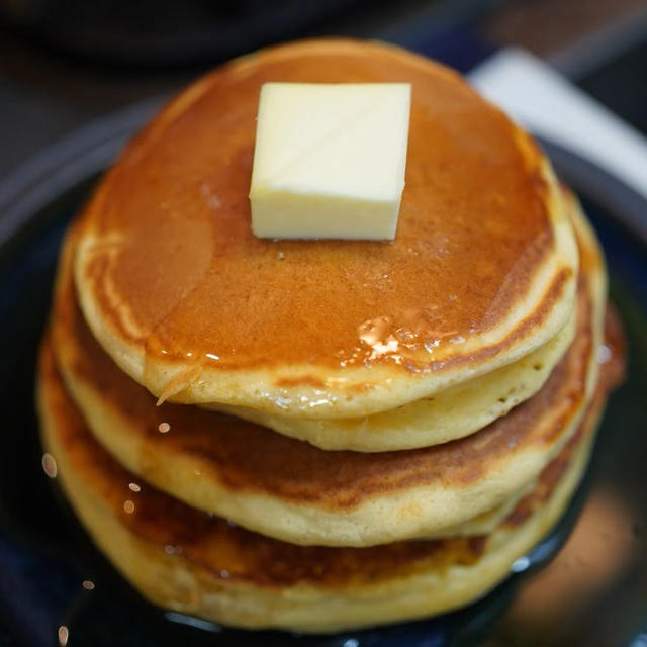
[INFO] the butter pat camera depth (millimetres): 251
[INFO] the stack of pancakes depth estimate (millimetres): 241
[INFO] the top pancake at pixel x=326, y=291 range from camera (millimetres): 248
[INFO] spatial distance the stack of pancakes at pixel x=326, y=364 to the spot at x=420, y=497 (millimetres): 35
